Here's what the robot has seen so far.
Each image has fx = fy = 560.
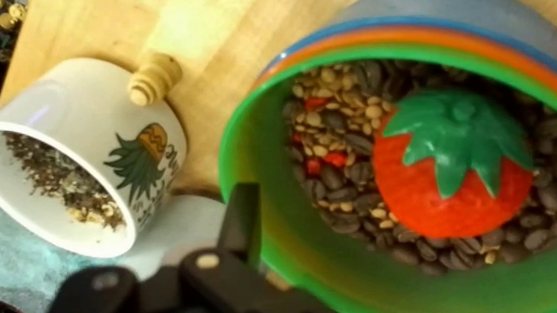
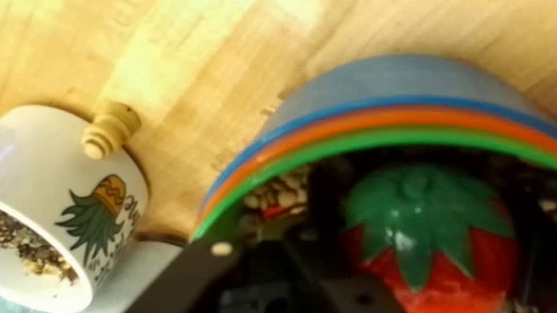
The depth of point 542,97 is 16.5 cm.
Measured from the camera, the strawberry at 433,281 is 13.3 cm away.
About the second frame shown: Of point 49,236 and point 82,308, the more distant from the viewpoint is point 82,308.
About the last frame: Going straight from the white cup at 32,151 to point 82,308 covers 7.2 cm.
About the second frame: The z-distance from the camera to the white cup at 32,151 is 22.7 cm.
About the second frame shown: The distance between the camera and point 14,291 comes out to 26.7 cm.
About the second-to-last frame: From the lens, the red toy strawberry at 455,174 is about 15.3 cm away.
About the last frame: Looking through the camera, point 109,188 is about 23.7 cm away.
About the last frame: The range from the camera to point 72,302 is 25.5 cm.
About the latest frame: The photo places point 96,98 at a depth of 23.7 cm.
